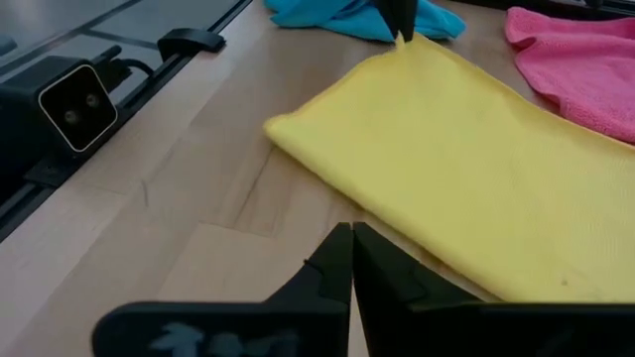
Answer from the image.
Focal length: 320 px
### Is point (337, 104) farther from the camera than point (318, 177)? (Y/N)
Y

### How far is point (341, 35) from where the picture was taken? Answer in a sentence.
Looking through the camera, point (341, 35) is about 36.3 centimeters away.

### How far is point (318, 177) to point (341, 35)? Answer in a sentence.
Measured in 3D, the distance from point (318, 177) to point (341, 35) is 21.9 centimeters.

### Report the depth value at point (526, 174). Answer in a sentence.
As far as I can tell, point (526, 174) is 23.5 centimeters from the camera.

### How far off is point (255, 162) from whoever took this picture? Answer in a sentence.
Relative to the camera, point (255, 162) sits at a depth of 22.1 centimeters.

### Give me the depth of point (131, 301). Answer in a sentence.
The estimated depth of point (131, 301) from the camera is 15.3 centimeters.

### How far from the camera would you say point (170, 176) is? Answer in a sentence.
The image puts point (170, 176) at a depth of 20.6 centimeters.

